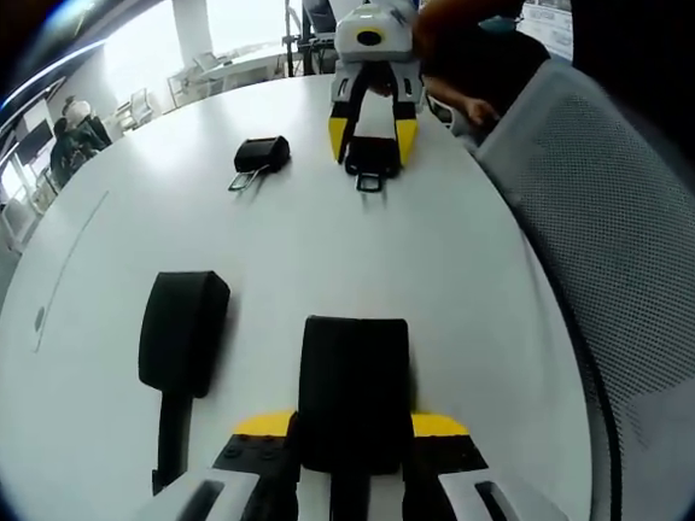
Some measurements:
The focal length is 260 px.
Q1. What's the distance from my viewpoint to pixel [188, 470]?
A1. 87 mm

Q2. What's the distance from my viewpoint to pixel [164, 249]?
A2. 185 mm

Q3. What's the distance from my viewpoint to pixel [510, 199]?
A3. 222 mm

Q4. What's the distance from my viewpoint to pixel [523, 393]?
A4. 113 mm

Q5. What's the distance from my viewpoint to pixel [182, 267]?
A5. 172 mm

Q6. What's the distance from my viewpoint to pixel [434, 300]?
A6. 153 mm

